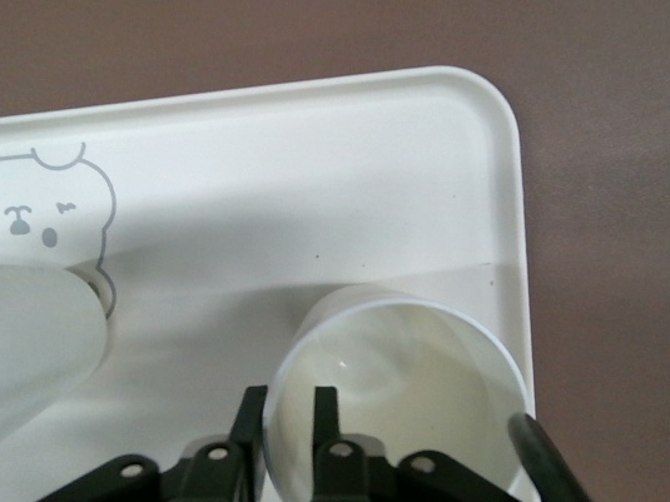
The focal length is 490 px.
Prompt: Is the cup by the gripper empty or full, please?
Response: It looks empty.

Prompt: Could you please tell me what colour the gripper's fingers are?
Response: The gripper's fingers are black.

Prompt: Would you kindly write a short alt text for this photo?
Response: Robot gripper at a cup on a bear-print tray

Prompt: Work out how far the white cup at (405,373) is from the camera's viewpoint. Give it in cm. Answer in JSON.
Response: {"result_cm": 20.8}

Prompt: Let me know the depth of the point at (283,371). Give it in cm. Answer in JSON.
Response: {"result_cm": 13.8}

